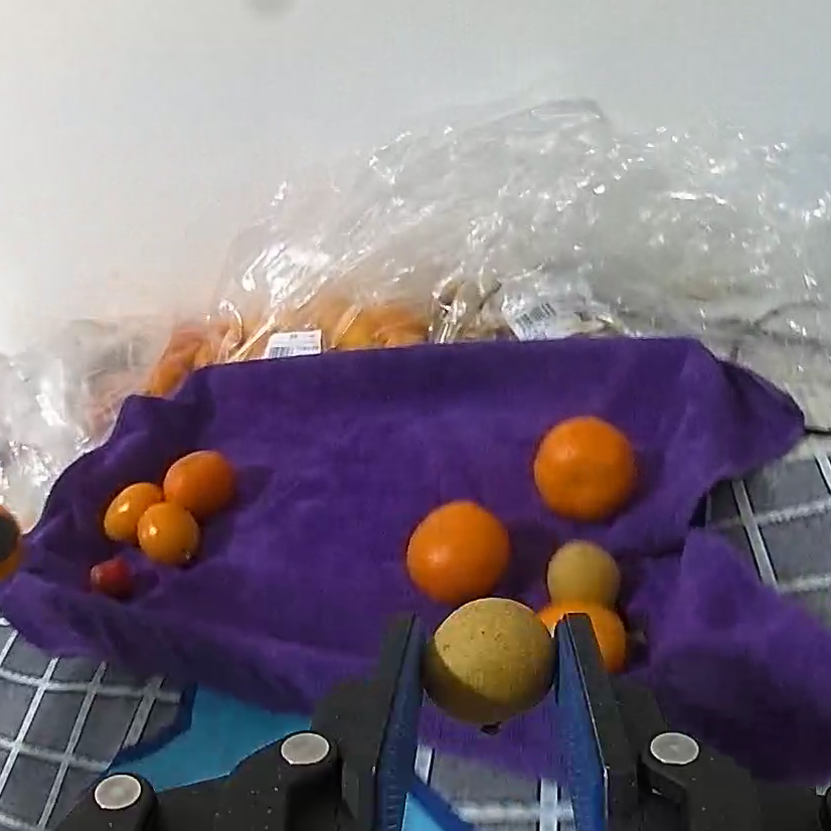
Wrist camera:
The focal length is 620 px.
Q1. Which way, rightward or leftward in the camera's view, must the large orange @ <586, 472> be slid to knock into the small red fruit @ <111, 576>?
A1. leftward

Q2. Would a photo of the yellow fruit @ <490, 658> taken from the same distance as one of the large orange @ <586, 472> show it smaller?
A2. yes

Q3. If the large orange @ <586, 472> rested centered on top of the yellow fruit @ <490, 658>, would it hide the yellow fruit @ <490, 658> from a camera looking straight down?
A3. yes

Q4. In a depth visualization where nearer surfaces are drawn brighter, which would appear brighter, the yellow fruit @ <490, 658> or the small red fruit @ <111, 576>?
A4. the yellow fruit

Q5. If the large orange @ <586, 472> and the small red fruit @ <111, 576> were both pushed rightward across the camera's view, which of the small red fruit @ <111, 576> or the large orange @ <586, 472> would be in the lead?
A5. the large orange

